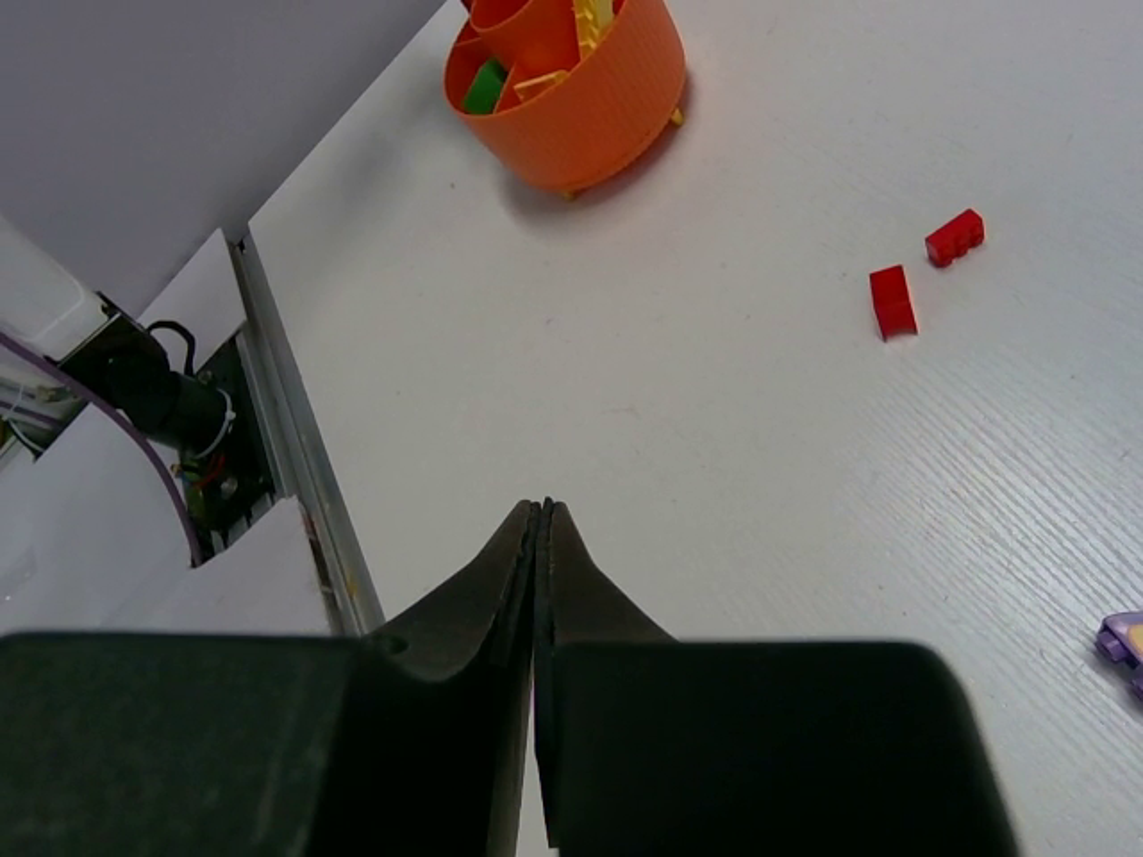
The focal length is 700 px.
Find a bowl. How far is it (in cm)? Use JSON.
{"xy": [599, 116], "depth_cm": 43.0}
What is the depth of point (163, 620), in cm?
58.0
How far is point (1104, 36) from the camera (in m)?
0.341
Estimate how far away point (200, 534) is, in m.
0.594
